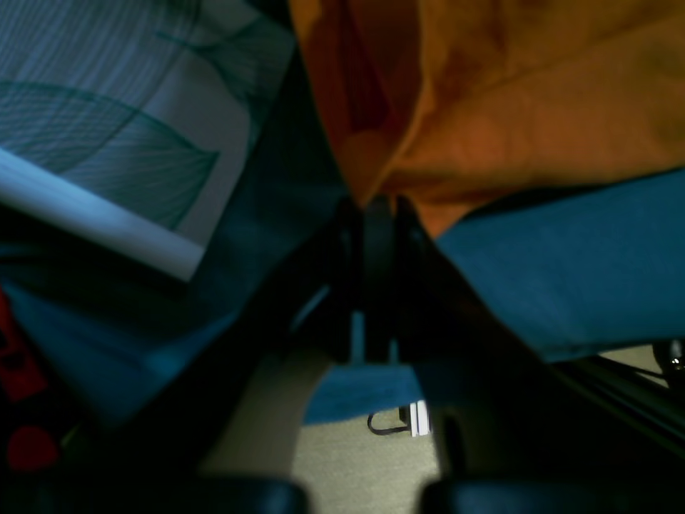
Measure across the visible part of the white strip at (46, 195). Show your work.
Real size ≈ 1.6 cm
Edge pixels: (36, 217), (57, 176)
Apparent size = sqrt((57 - 36)^2 + (217 - 176)^2) = 46 px
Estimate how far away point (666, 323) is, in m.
0.197
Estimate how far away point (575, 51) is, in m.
0.169
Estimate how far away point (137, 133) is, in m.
0.145
